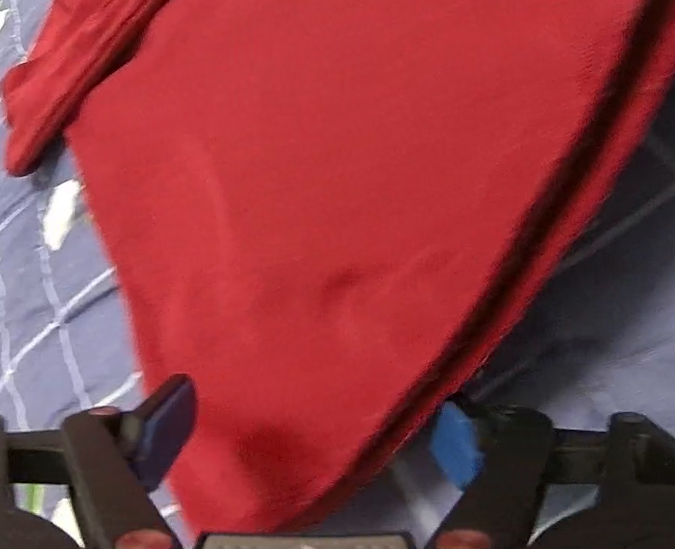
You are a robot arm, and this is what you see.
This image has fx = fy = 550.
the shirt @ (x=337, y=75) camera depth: 8.8 inches
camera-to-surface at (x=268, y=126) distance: 9.3 inches
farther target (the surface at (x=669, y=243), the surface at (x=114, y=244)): the surface at (x=114, y=244)
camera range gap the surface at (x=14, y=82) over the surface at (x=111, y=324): 5.1 inches
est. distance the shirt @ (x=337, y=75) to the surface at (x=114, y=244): 5.8 inches
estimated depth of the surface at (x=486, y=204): 6.9 inches
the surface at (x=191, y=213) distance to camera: 9.8 inches
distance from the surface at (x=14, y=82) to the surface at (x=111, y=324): 11.3 inches
